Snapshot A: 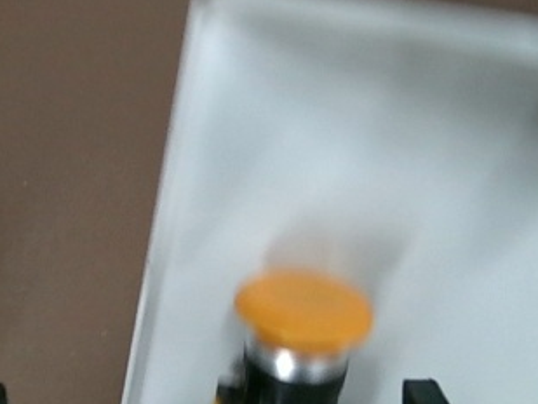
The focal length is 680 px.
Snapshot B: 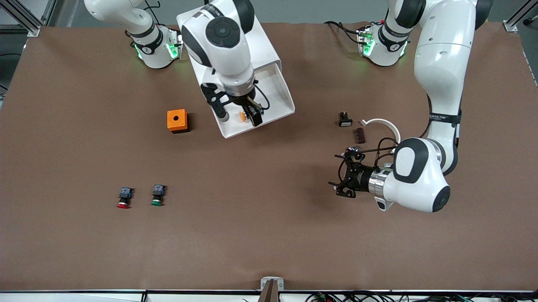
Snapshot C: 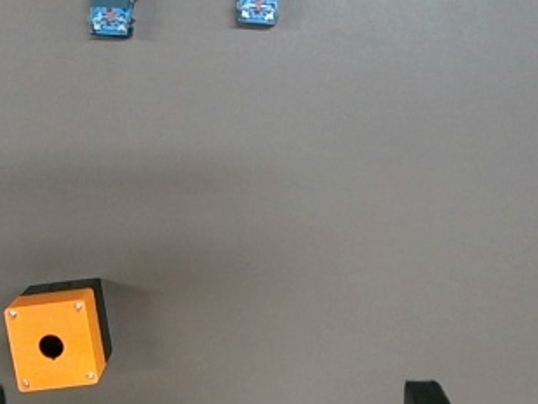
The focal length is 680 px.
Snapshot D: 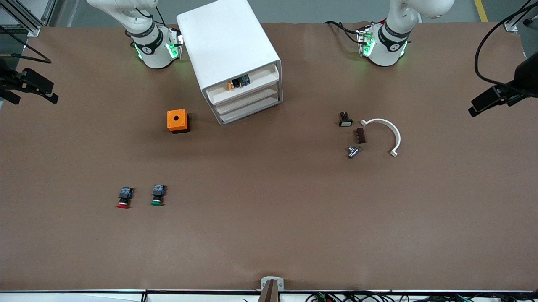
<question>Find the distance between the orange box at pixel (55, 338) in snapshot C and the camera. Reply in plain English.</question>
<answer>About 0.608 metres.</answer>
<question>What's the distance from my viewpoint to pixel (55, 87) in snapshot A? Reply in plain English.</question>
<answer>The depth is 0.408 metres.</answer>
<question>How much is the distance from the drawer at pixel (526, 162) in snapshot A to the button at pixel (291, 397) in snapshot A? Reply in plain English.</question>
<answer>Looks like 0.130 metres.</answer>
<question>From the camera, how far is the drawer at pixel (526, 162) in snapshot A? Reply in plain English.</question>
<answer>That's 0.270 metres.</answer>
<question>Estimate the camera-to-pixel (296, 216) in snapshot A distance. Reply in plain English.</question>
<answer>Its depth is about 0.272 metres.</answer>
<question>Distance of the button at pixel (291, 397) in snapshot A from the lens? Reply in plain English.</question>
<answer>0.237 metres, roughly.</answer>
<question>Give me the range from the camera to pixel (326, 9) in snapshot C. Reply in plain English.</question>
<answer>It's 0.599 metres away.</answer>
